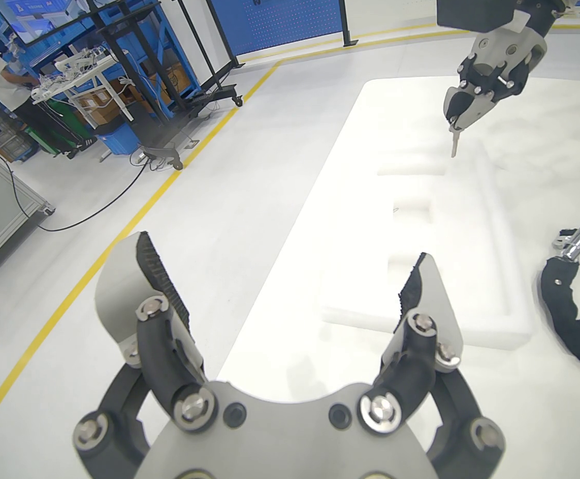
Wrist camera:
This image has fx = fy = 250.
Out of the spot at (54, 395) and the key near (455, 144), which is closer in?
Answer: The key near (455, 144)
